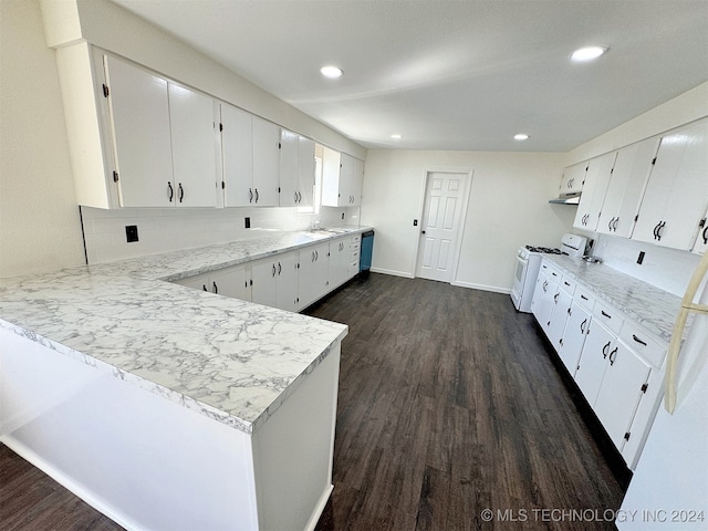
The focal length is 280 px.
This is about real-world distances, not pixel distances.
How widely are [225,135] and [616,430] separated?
11.3 feet

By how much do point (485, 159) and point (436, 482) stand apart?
185 inches

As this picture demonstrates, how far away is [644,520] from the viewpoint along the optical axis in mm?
1161

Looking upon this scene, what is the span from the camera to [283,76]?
7.58 feet

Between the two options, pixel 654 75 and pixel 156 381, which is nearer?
pixel 156 381

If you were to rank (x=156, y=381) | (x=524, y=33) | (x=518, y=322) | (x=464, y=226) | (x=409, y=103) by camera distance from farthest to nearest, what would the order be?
(x=464, y=226), (x=518, y=322), (x=409, y=103), (x=524, y=33), (x=156, y=381)

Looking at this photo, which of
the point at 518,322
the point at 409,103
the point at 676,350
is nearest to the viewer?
the point at 676,350

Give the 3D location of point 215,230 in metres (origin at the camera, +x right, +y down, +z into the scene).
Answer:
(-1.35, -0.34, 2.74)

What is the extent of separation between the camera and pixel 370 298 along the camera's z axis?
4309 millimetres

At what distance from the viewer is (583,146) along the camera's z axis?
146 inches

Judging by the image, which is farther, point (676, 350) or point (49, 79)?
point (49, 79)

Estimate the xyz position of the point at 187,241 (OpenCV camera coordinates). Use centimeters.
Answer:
(-147, -21, 247)

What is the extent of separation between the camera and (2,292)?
4.41ft

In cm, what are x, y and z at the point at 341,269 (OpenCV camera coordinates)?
(-20, 6, 443)

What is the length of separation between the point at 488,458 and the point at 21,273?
2.90 m

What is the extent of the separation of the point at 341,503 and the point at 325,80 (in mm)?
2863

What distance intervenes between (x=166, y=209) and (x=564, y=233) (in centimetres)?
531

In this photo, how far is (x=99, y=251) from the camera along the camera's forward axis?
1.88 meters

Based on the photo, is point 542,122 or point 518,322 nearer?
point 542,122

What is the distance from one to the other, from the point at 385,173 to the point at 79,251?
4568 millimetres

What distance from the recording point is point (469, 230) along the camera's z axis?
502cm

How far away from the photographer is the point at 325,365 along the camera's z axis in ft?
3.71

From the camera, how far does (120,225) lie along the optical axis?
1970 mm
